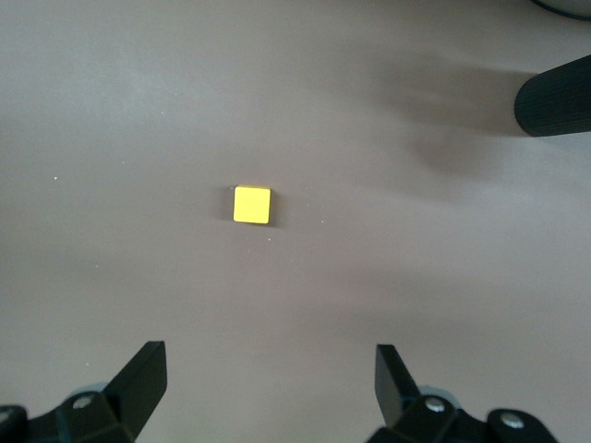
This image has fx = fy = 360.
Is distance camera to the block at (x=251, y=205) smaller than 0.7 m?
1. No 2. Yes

2

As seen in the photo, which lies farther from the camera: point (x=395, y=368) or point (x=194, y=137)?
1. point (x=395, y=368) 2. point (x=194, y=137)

2

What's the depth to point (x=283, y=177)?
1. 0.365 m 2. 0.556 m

2

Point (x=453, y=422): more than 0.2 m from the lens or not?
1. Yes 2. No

2

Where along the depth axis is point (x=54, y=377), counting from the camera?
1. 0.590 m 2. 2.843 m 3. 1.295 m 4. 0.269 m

1

